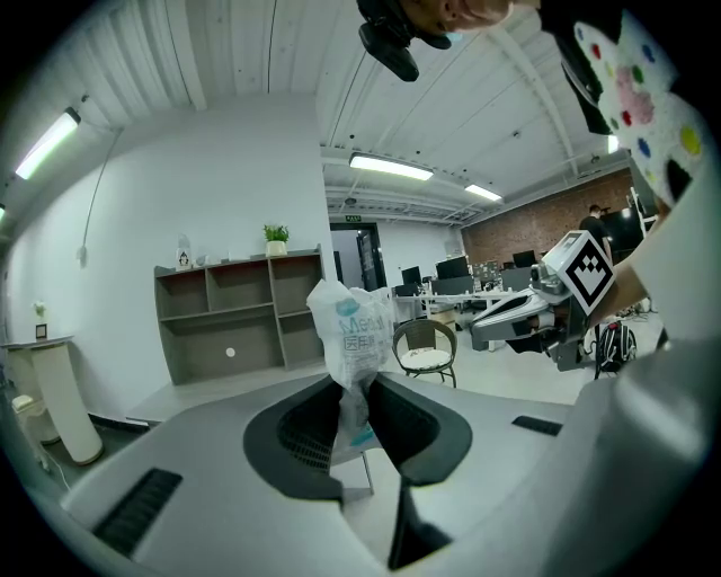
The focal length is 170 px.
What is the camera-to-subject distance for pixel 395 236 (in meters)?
4.55

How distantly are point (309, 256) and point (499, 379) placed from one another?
2.08m

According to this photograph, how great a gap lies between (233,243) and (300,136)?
93.2 centimetres

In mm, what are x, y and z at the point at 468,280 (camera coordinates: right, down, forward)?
(1598, -116, 2241)

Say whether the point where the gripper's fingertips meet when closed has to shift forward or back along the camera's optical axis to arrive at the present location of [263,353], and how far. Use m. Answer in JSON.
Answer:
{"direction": "forward", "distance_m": 0.707}

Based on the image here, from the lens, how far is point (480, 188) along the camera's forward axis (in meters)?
2.79

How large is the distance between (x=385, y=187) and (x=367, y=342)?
3852 mm

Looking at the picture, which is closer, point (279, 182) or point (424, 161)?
point (279, 182)

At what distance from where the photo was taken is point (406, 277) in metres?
4.00

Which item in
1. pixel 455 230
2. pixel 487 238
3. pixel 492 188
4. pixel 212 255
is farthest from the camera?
pixel 455 230

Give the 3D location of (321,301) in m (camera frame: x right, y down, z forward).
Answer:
(-0.022, 0.008, 0.096)

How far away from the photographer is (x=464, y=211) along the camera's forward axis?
4.62 m

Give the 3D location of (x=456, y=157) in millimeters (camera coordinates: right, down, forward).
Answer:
(1761, -2371, 2360)

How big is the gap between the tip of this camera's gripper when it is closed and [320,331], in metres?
0.04

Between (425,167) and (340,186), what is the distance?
1.50m

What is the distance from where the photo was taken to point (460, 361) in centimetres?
192.5

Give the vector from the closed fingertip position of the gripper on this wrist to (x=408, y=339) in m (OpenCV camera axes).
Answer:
(0.470, 0.454, 1.469)

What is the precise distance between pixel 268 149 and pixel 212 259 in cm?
82.9

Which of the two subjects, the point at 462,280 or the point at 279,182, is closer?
the point at 279,182

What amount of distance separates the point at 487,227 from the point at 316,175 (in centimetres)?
607.2

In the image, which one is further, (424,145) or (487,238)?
(487,238)

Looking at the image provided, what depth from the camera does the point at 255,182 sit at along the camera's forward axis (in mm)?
849

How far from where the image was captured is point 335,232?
452.7 cm

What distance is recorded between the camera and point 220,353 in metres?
0.73

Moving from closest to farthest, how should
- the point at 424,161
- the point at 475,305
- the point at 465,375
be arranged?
the point at 465,375 < the point at 424,161 < the point at 475,305

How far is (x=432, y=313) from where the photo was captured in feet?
10.31

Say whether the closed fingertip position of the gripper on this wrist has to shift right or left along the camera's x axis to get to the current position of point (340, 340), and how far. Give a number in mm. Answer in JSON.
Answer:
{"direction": "left", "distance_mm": 18}
